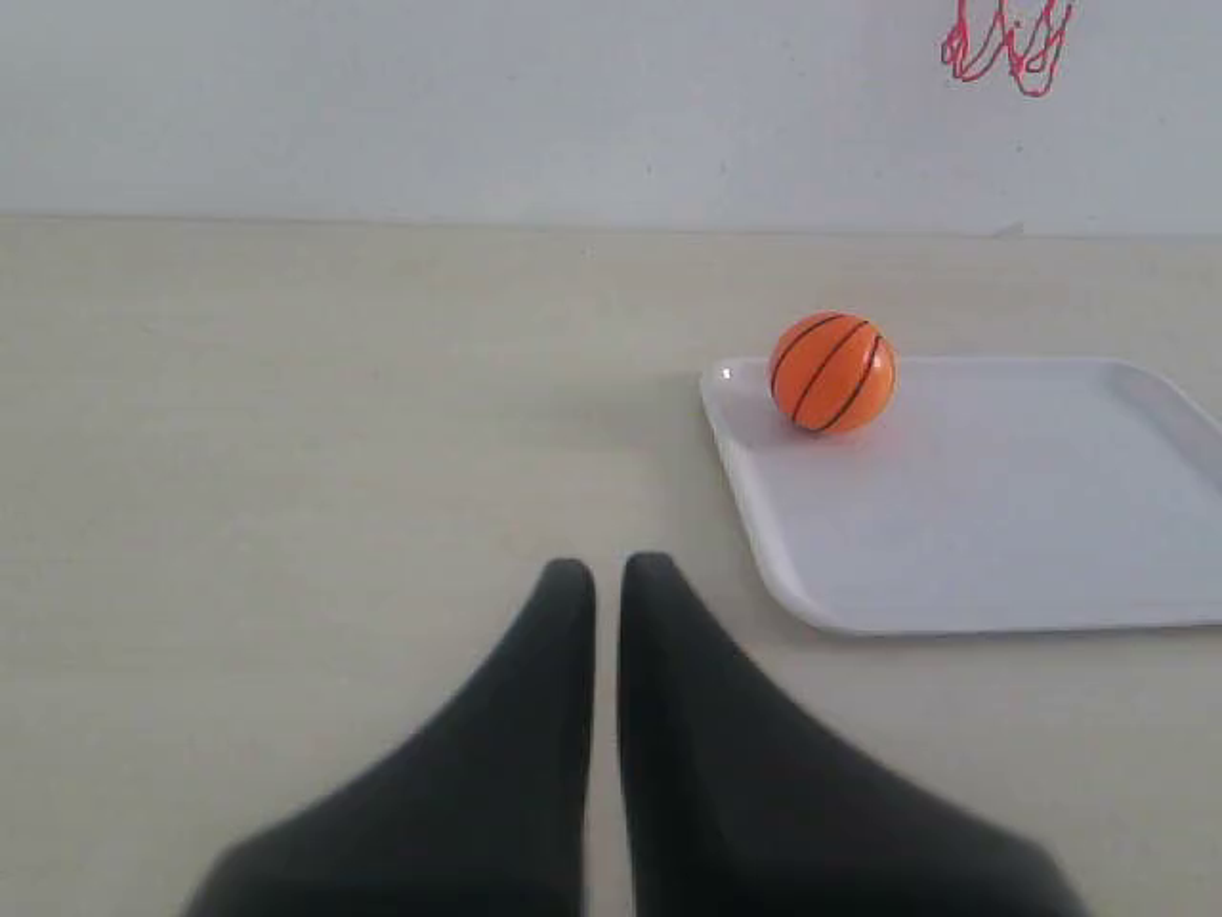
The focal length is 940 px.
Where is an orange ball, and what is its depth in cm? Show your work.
Pixel: (833, 373)
Edge pixels: (770, 373), (894, 373)
Apparent size = 894 - 770 = 124 px
True size: about 5.7 cm
Depth = focal length * true size / apparent size = 940 * 5.7 / 124 = 43.2 cm
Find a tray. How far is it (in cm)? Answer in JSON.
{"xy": [991, 514], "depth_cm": 42.2}
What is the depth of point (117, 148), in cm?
61.8
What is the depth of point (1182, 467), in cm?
45.8
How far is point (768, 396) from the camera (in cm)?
49.6
